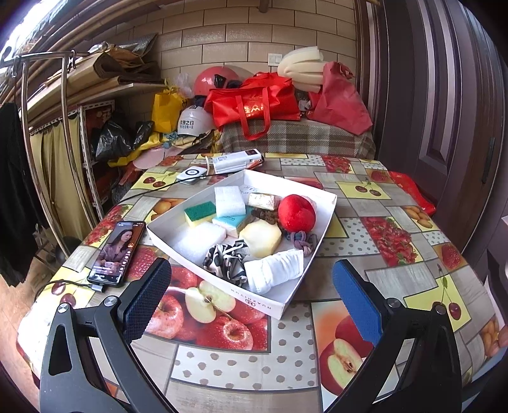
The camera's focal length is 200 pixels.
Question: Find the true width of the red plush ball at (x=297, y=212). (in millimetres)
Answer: 62

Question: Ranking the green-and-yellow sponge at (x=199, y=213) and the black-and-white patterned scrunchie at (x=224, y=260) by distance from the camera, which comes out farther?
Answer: green-and-yellow sponge

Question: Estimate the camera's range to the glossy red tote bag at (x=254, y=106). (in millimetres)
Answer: 734

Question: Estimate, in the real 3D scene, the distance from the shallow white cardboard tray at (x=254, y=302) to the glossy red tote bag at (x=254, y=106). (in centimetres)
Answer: 74.5

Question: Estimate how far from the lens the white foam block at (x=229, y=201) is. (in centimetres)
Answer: 34.8

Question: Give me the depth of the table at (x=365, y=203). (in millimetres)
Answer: 441

